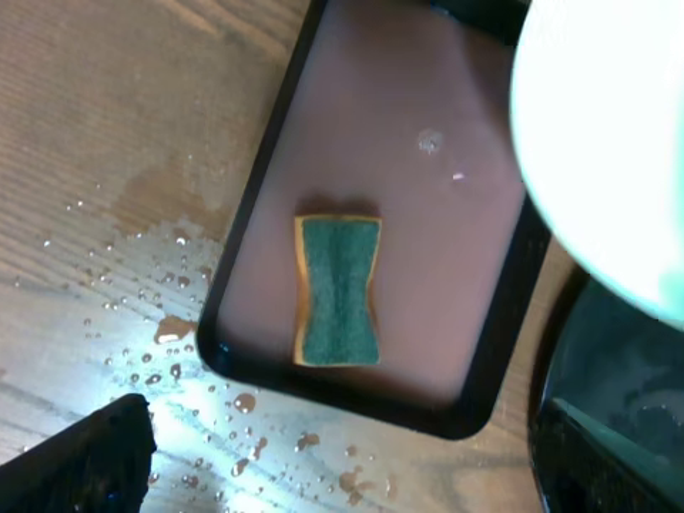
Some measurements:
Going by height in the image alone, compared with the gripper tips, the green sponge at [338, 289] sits higher.
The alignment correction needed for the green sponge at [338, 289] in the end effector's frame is 2 mm left and 69 mm down.
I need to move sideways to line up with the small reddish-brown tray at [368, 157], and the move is 17 mm right.
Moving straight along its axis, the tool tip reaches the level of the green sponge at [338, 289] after 172 mm.
